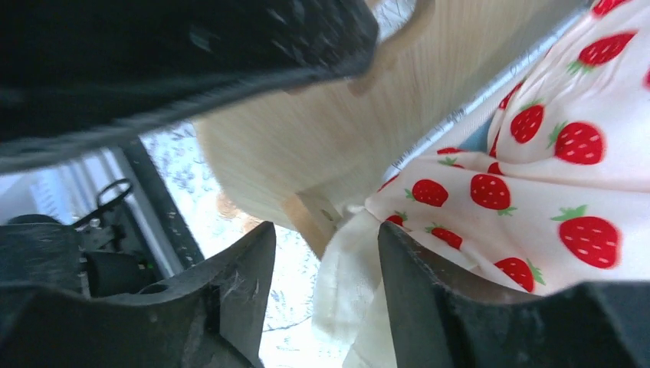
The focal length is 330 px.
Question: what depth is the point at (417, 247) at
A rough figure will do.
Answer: I'd estimate 11 centimeters.

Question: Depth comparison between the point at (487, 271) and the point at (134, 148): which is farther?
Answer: The more distant is the point at (134, 148).

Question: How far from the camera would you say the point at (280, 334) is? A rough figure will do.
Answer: The camera is 30 centimeters from the point at (280, 334).

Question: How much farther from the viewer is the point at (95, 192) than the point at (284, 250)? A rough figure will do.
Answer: 9 centimeters behind.

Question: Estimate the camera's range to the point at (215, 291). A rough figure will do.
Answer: It's 8 centimeters away.

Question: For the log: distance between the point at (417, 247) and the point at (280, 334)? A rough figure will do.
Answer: It's about 24 centimeters.

